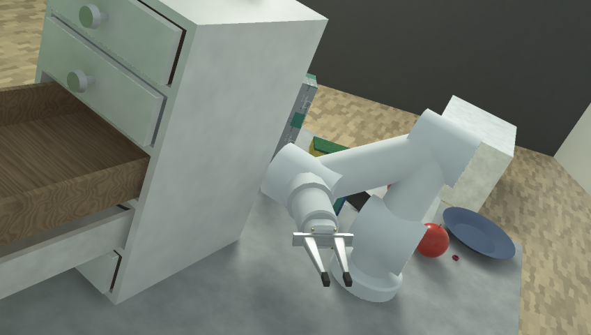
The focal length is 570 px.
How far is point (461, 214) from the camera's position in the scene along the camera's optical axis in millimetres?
1397

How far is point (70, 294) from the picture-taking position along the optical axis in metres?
0.783

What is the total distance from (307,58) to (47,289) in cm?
48.9

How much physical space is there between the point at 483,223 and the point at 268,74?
0.844m

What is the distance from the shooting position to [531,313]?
2616mm

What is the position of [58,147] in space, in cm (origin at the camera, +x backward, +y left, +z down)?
(-74.7, 31.2, -2.6)

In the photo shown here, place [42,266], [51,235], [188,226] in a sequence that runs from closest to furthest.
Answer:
[42,266], [51,235], [188,226]

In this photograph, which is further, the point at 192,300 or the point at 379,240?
the point at 379,240

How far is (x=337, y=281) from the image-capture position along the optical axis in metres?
1.020

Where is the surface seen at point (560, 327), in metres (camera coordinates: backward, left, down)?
(-2.603, -1.216, 0.733)

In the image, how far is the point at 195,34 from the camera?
1.981ft

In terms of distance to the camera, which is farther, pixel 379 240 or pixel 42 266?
pixel 379 240

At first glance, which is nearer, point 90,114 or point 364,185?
point 90,114

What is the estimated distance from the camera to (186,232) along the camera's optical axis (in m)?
0.844

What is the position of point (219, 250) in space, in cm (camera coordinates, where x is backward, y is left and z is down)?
(-97.7, 13.0, 14.2)

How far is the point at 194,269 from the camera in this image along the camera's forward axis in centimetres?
91.3

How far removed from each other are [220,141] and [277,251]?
1.073 feet

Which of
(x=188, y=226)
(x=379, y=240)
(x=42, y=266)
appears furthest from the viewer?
(x=379, y=240)

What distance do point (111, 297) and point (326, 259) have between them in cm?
41.6

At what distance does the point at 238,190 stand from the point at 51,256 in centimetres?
32.3

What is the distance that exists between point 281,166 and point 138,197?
11.53 inches

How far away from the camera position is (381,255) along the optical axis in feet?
3.193

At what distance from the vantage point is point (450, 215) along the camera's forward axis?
1371 millimetres
